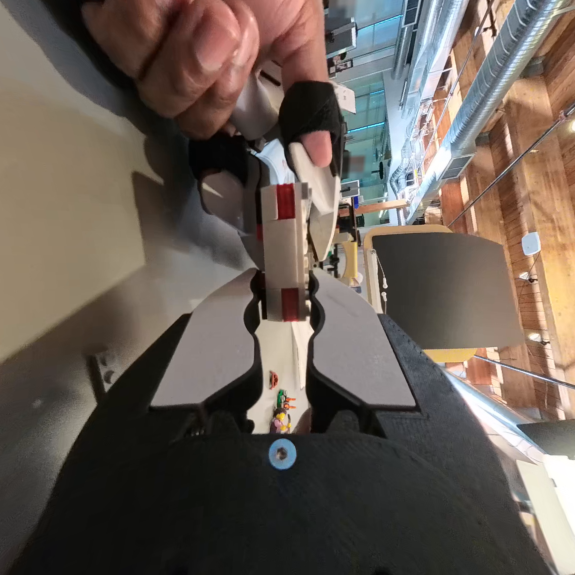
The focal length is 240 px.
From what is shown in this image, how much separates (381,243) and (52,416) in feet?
2.09

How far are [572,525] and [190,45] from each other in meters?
0.94

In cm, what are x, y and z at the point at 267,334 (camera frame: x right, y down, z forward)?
(-2.4, 5.8, 29.5)

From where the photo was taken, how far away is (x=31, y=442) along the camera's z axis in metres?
0.08

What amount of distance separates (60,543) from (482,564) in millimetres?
70

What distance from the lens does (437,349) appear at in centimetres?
55.0

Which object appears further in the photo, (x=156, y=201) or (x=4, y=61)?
(x=156, y=201)

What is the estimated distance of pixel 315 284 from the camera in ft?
0.37

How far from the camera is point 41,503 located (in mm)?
79

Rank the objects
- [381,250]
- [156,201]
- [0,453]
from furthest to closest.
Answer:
[381,250]
[156,201]
[0,453]

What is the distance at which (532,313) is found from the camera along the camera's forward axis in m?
3.47

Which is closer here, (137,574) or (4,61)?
(137,574)

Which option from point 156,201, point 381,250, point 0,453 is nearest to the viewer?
point 0,453

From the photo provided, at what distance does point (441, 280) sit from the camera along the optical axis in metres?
0.60

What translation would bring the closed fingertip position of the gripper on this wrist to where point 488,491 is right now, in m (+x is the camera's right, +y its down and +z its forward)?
(0.041, 0.049, -0.097)

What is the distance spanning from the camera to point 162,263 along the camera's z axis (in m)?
0.14

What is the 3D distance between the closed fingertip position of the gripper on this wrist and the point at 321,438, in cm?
10.1

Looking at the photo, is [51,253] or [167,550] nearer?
[167,550]

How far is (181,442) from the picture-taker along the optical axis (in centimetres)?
5.2

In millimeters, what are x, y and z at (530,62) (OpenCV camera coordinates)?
(2942, -2721, 2921)

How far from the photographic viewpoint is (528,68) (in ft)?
9.65

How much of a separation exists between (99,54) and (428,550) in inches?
7.92

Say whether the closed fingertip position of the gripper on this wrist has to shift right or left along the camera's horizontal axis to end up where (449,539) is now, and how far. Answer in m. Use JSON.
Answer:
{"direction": "right", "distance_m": 0.028}

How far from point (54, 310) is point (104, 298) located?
0.062 feet

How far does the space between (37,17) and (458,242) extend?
0.76 metres

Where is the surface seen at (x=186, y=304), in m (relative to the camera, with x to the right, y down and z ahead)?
(-0.065, 0.011, 0.156)

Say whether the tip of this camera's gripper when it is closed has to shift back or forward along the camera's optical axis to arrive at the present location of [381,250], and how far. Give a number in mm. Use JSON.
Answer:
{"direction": "forward", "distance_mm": 463}
